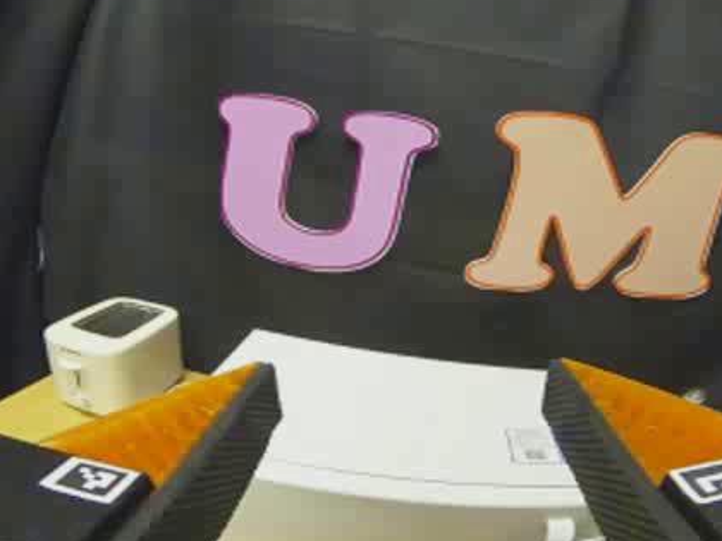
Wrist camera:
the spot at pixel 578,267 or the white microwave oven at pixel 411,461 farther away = The spot at pixel 578,267.
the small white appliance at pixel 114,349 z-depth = 67 centimetres.
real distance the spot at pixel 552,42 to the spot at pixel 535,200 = 26 centimetres.
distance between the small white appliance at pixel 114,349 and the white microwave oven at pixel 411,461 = 44 centimetres.
